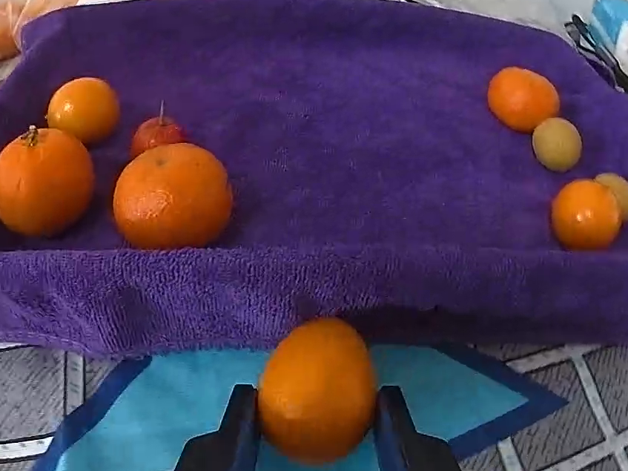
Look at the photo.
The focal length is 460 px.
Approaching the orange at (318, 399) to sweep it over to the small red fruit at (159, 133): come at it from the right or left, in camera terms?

right

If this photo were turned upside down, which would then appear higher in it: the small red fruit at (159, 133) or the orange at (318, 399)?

the orange

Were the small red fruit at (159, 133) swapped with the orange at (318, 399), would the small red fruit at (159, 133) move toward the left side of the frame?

no

